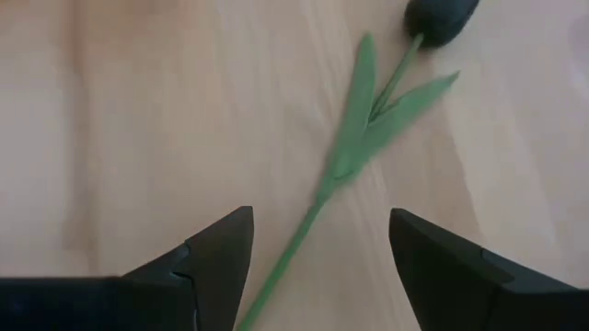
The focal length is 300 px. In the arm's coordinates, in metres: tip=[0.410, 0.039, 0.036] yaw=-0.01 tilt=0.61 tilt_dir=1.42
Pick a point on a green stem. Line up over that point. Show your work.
Green stem: pixel (401, 68)
Spot straight below the gripper: (310, 223)
Offset right in the picture ≈ 0.053 m
Offset up in the picture ≈ 0.088 m
Picture right, in the arm's axes = (cos(yaw), sin(yaw)) = (cos(-0.01), sin(-0.01)) = (1.000, -0.010)
Picture up, in the arm's axes = (-sin(yaw), cos(yaw)) = (0.010, 1.000)
Move = offset right × picture right + offset up × picture up = 0.053 × (1.000, -0.010) + 0.088 × (0.010, 1.000) = (0.054, 0.087) m
New position = tip + move = (0.410, 0.039) + (0.054, 0.087) = (0.464, 0.126) m
Length of the move = √(0.054² + 0.087²) = 0.102 m
Lined up to begin with (within 0.02 m)? 0.102 ≥ 0.02, so no
